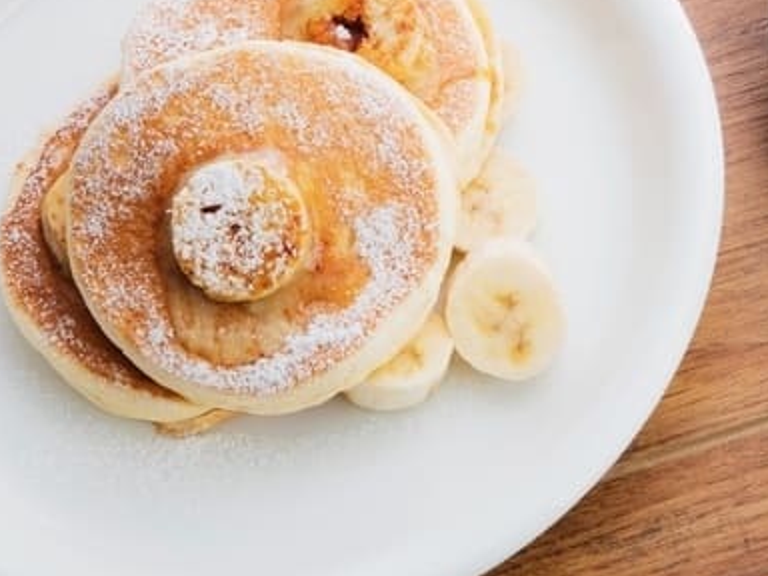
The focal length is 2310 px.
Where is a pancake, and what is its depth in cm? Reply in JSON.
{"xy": [263, 223], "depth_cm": 60.4}
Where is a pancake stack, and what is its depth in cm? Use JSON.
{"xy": [283, 199], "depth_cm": 60.7}
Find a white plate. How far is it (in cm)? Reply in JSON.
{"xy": [287, 475], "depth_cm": 63.5}
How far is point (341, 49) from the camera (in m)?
0.645
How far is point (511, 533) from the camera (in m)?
0.612
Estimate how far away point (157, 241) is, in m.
0.623
